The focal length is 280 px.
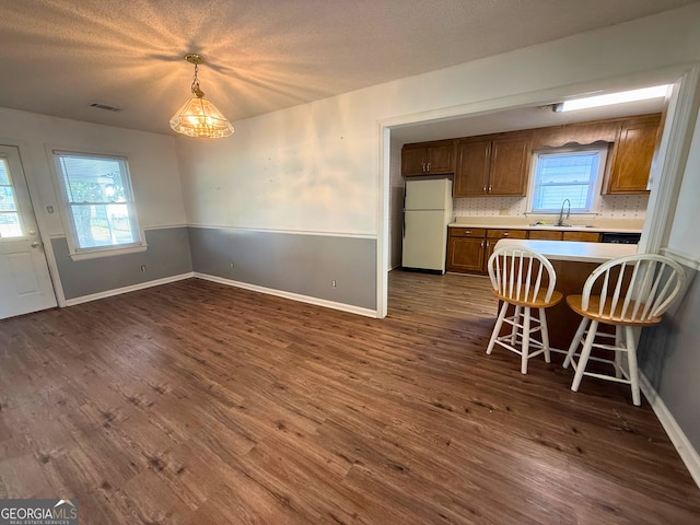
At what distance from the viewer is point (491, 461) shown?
1.48 meters

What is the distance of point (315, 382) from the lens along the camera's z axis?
2.16 metres

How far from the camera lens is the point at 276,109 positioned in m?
3.53

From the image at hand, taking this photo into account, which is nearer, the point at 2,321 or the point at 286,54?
the point at 286,54

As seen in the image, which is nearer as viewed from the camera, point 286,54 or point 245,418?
point 245,418

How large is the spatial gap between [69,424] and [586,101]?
4.96 meters

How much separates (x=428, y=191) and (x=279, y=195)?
105 inches

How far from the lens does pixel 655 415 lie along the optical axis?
1754mm

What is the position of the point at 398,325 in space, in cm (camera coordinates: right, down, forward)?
(54, 70, 309)

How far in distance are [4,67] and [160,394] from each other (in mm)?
2905

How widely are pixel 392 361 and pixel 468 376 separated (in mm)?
612

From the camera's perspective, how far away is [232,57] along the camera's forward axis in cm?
221

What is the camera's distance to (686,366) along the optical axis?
1.57 m

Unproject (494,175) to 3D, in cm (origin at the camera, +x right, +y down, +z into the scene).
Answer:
(247, -148, 475)

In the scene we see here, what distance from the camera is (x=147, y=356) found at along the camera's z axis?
2.57m

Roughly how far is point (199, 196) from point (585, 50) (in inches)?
200

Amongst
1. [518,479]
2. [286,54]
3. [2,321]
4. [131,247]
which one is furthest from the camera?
[131,247]

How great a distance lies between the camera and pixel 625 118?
3.85 m

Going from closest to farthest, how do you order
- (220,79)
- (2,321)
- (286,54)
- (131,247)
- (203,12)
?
(203,12), (286,54), (220,79), (2,321), (131,247)

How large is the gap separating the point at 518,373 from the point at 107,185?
5.71 metres

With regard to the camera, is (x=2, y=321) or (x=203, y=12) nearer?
(x=203, y=12)

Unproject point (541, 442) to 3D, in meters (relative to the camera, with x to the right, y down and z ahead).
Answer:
(1.10, 1.03, 1.59)

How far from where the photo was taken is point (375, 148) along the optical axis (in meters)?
2.96
